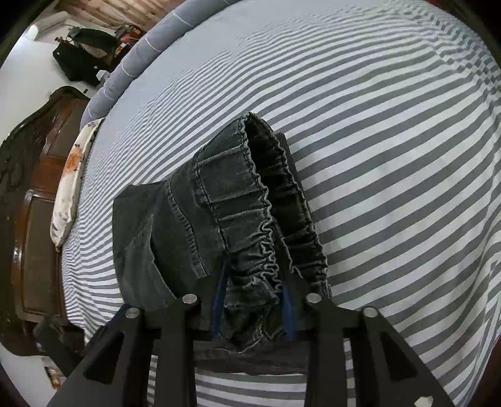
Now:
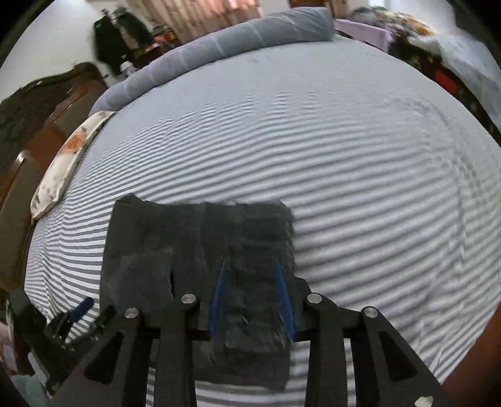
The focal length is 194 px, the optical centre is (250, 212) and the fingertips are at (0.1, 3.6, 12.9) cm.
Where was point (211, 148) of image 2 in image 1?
[194, 107]
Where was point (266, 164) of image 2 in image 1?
[254, 101]
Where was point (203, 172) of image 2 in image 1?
[190, 133]
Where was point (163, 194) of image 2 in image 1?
[156, 171]
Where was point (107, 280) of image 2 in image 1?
[125, 280]
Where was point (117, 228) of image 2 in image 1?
[120, 224]
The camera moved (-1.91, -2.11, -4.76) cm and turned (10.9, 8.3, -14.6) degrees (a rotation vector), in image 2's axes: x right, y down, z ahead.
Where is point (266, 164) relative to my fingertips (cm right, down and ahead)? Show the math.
In image 1: (254, 101)
Lens distortion: too large to triangulate
Depth ≈ 26.7 cm
Right of the camera = (x - centre x) × depth / focal length = (266 - 250) × 26.7 / 194 = 2.2 cm
Down from the camera = (y - centre y) × depth / focal length = (164 - 212) × 26.7 / 194 = -6.6 cm
From the fingertips = (right, down, depth) - fingertips = (2.2, -6.6, 26.7) - (0.1, 3.6, 12.9) = (2.1, -10.2, 13.8) cm
Between the fingers? no
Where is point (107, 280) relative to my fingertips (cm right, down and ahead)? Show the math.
In image 1: (125, 280)
Lens distortion: large, but it has little effect on this depth
Without the rotation = (125, 280) rotated by (-10.9, -8.3, 14.6) degrees = (46, 290)
Shift in x = 46 - 107 = -61 px
Pixels from centre = 46 - 250 = -204 px
Depth = (focal length × move right - pixels from centre × move ahead) / shift = (194 × (-1.91) - (-204) × (-4.76)) / (-61) = (-370.54 - 971.04) / (-61) = -1341.58 / (-61) = 22.0 cm
Right of the camera ≈ -21.5 cm
Down from the camera ≈ 10.4 cm
From the fingertips = (right, down, depth) - fingertips = (-21.5, 10.4, 22.0) - (0.1, 3.6, 12.9) = (-21.6, 6.8, 9.1) cm
Between the fingers? no
